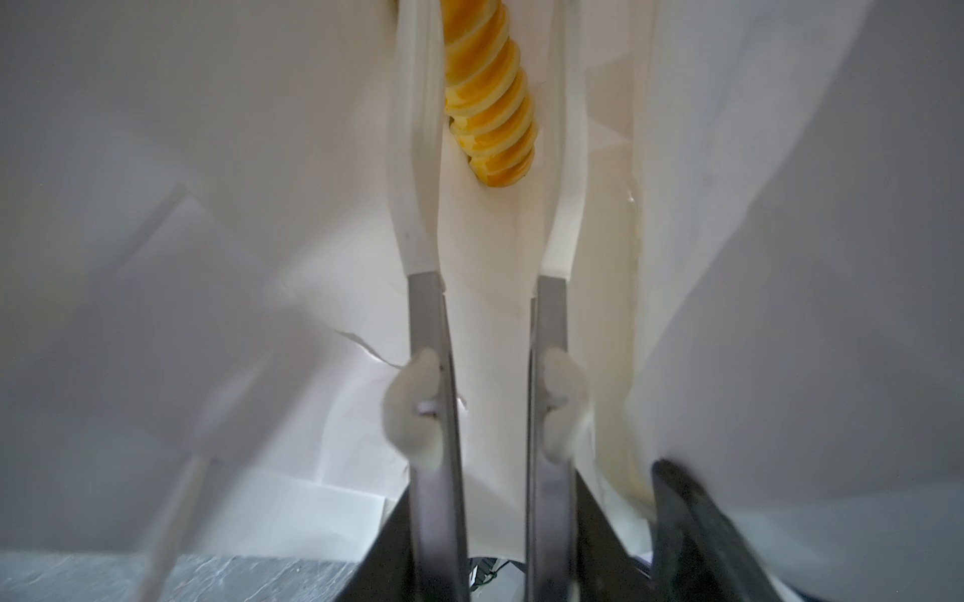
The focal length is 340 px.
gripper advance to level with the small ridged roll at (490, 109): 16.2 cm
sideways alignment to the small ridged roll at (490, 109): 0.4 cm right
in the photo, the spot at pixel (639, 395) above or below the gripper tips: above
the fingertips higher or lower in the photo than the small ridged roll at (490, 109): lower
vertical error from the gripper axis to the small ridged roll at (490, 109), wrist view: 9.0 cm up
